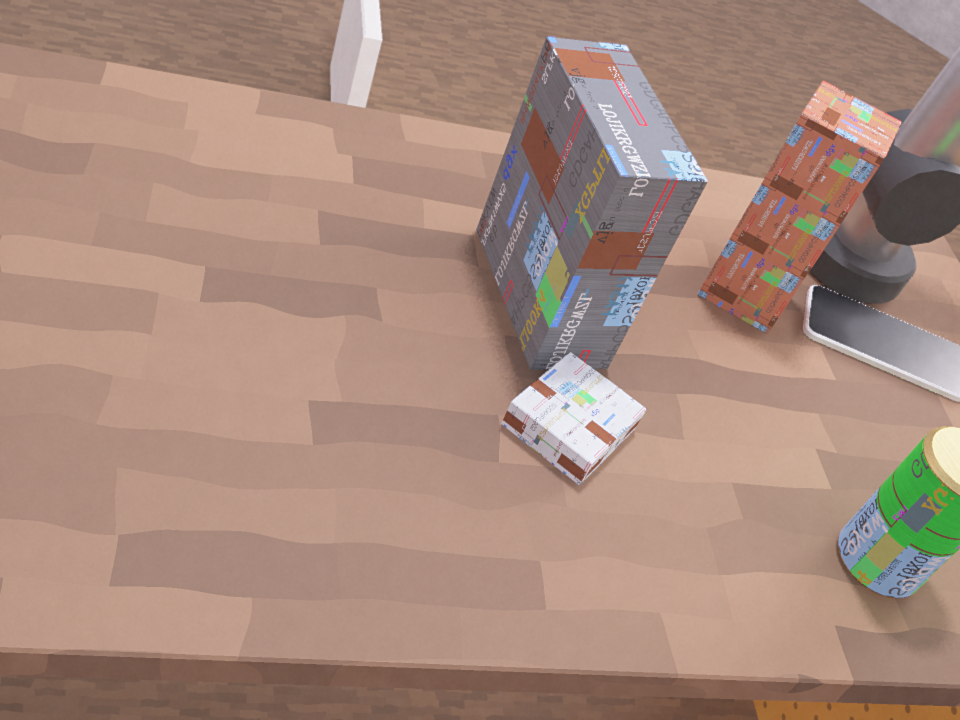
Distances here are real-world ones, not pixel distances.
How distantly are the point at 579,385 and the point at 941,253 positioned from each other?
532 millimetres

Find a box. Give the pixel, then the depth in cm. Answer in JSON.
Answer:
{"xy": [573, 417], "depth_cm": 79.3}

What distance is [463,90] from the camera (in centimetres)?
251.1

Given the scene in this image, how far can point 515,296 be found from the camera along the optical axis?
0.88m

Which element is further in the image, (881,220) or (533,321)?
(881,220)

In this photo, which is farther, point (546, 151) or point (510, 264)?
point (510, 264)

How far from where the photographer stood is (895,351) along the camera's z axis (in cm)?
98.8

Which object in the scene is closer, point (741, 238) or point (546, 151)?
point (546, 151)

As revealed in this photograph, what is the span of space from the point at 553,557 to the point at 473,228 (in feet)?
1.08

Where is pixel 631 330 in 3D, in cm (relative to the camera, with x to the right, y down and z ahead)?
(12.6, -2.4, 91.8)

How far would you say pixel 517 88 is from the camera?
258.3cm

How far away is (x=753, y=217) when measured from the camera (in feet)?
2.98

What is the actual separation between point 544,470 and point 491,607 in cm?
12.5

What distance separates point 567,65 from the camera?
79.8 centimetres

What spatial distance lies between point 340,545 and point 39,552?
176 millimetres

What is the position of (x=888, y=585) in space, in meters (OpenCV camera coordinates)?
(0.289, 0.159, 0.781)

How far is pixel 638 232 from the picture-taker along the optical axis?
2.511 feet

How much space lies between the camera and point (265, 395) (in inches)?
29.97
